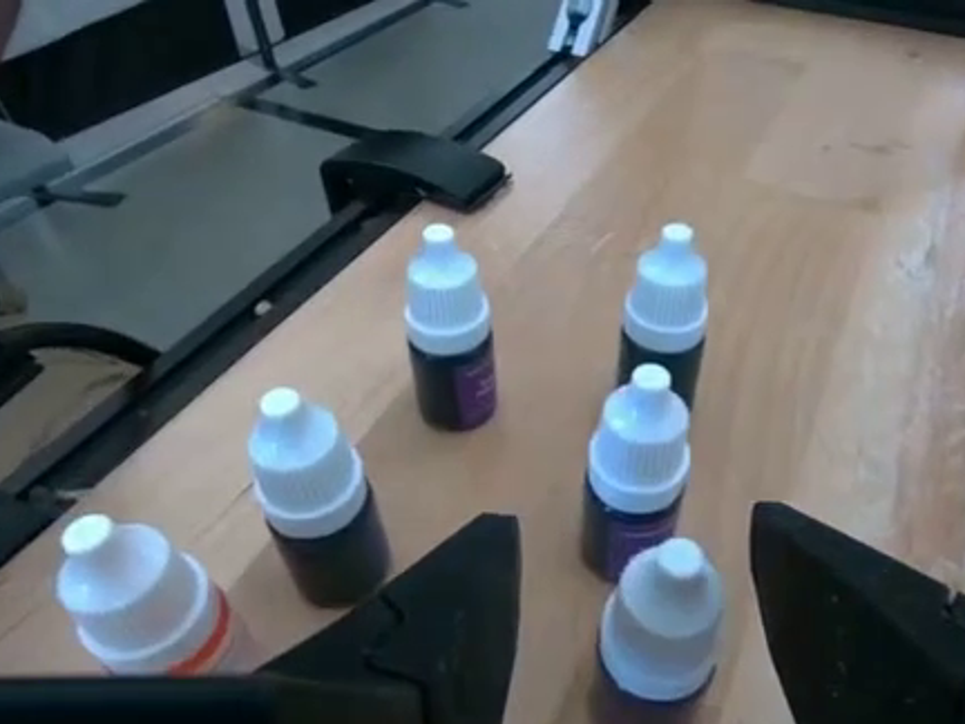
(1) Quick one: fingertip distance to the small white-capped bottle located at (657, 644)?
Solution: 0.8 inches.
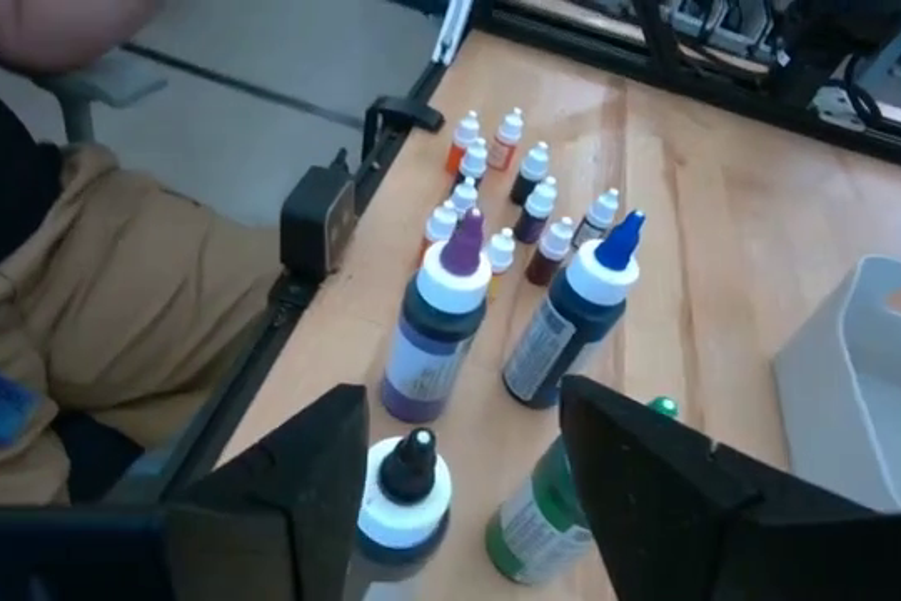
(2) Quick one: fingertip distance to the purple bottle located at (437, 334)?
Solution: 4.2 inches.
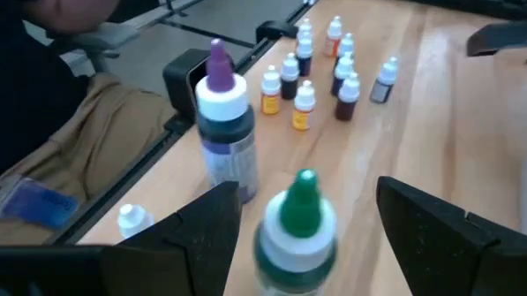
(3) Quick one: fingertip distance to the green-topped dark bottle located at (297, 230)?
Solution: 0.8 inches.
